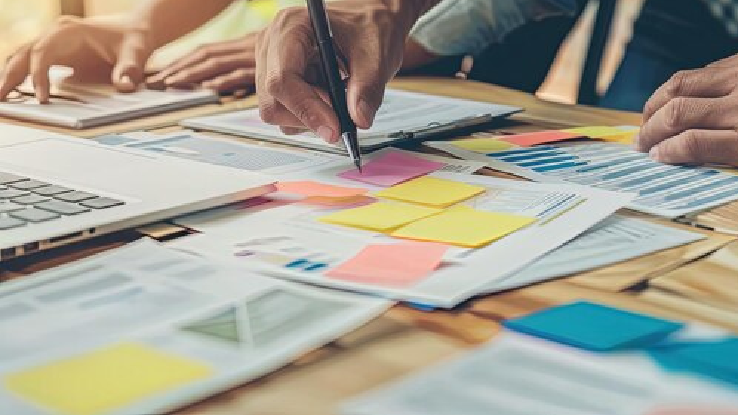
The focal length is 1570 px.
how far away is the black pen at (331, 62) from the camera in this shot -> 112.8 centimetres
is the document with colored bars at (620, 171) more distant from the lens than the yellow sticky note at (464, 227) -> Yes
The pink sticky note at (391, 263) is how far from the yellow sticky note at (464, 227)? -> 7.6 centimetres
